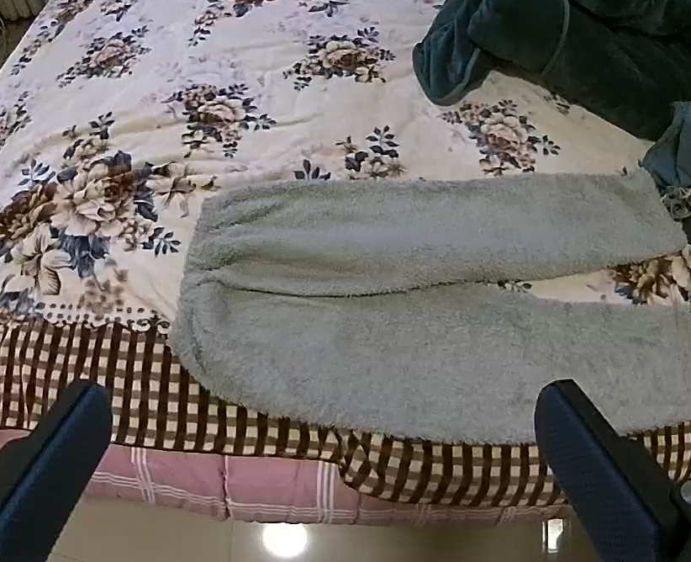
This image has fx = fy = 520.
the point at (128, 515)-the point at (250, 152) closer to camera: point at (250, 152)
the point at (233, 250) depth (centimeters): 84.4
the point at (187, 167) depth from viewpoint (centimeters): 96.4
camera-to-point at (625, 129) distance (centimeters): 109.1
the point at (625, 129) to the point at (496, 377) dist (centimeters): 74.4
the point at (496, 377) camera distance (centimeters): 79.0
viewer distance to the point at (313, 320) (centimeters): 81.3
